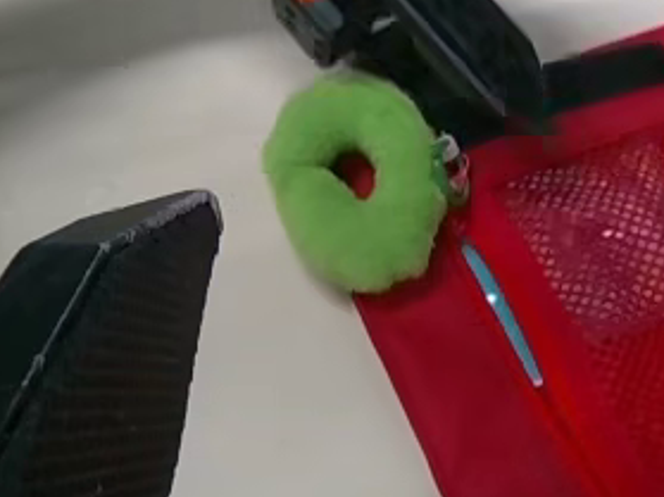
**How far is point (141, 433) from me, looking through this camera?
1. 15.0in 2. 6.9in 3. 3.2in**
3

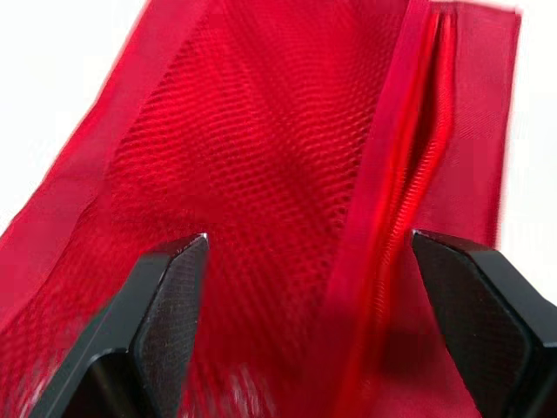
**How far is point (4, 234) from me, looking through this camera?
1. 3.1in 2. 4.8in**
2

